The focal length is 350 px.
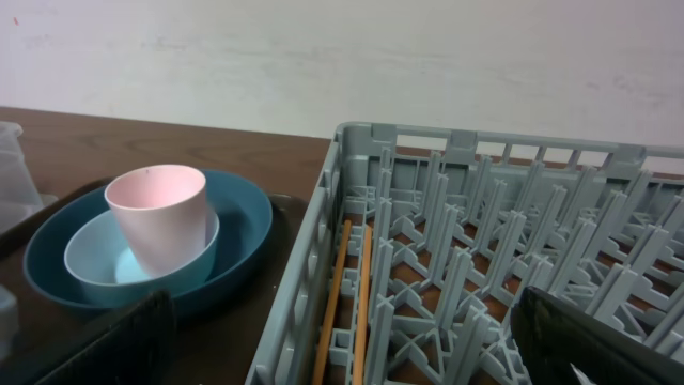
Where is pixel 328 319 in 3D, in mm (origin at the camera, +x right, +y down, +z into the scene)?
(-8, 98, 265)

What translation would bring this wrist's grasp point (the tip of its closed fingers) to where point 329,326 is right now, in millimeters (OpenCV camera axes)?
(-7, 67, 165)

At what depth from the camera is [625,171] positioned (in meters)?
0.398

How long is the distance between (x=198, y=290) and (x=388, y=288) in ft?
0.506

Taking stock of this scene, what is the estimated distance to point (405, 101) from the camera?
56.8 centimetres

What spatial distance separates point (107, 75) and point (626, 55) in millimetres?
848

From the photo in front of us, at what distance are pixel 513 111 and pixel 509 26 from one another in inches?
5.04

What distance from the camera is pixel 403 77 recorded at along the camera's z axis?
1.807ft

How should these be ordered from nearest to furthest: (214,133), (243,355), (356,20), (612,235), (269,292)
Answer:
(243,355), (269,292), (612,235), (356,20), (214,133)

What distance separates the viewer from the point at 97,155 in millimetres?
535

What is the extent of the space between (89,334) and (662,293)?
0.422 m

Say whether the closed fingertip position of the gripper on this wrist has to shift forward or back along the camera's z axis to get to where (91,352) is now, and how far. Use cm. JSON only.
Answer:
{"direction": "back", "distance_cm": 3.0}

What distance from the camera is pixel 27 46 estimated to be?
0.630 m

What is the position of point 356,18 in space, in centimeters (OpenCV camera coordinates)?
(2.7, -26.0, 52.0)

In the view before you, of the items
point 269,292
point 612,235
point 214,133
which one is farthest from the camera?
point 214,133

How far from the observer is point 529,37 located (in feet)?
1.629

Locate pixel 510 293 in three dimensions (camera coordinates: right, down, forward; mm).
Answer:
(157, 94, 316)

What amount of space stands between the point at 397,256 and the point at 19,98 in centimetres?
82.0

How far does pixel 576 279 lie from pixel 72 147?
0.714 meters

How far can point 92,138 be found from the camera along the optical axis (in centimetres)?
58.9

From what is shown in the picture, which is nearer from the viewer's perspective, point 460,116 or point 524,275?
point 524,275

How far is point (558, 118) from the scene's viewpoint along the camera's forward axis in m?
0.543

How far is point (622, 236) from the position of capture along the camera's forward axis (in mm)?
384

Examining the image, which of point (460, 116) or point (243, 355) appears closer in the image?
point (243, 355)

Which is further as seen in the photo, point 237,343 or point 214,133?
point 214,133

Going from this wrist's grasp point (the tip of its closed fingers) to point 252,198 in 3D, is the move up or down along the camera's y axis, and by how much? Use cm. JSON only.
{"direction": "up", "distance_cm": 2.7}

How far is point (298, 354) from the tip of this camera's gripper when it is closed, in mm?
130
